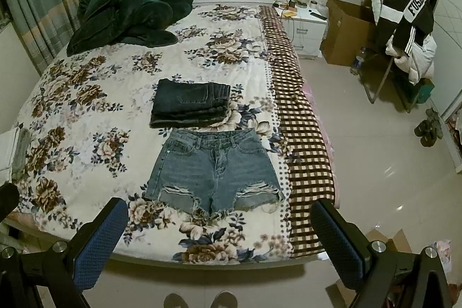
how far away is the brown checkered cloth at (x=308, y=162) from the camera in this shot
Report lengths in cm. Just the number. 80.7
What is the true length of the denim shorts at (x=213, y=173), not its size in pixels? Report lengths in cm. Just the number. 47.1
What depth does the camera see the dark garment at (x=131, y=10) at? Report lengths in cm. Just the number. 120.6
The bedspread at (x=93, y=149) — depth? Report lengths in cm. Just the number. 88.3
